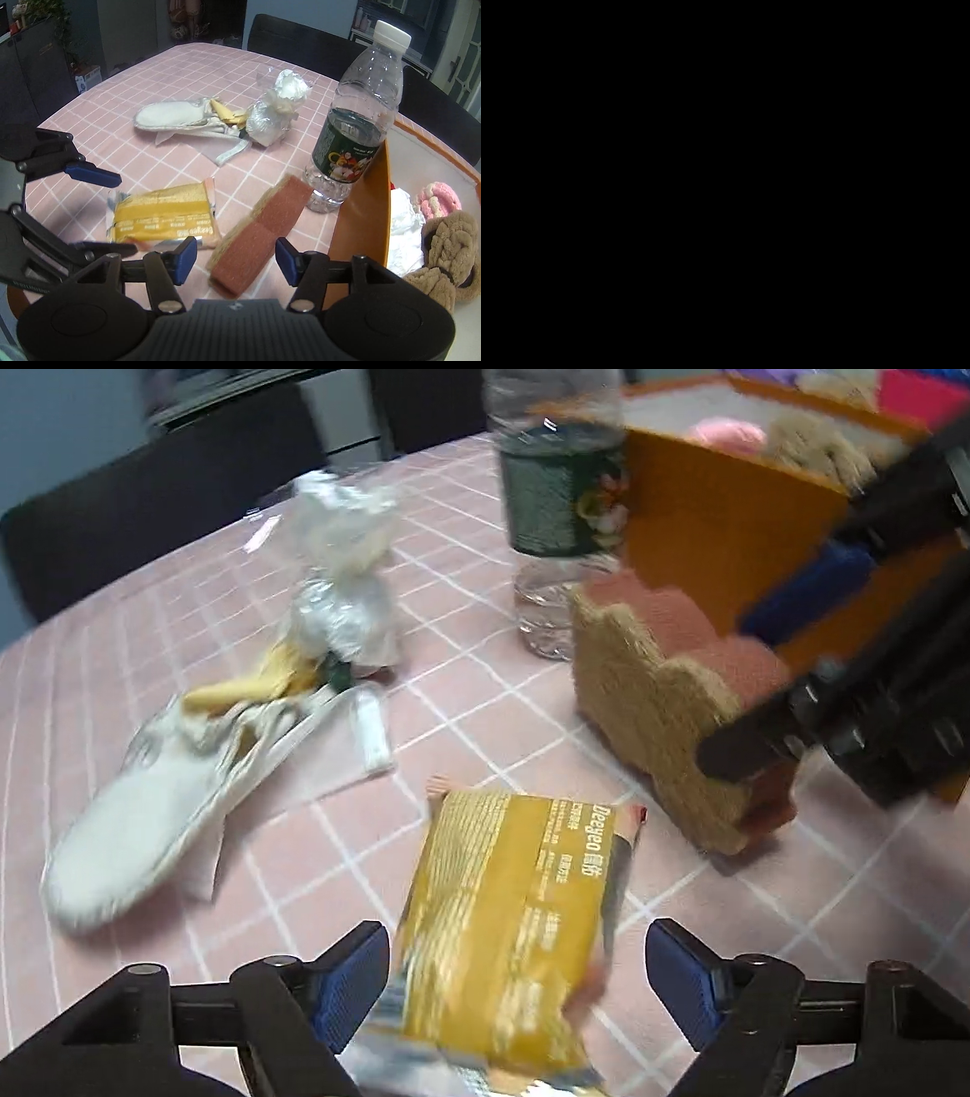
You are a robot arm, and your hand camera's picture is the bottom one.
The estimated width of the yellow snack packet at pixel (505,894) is 7 cm.
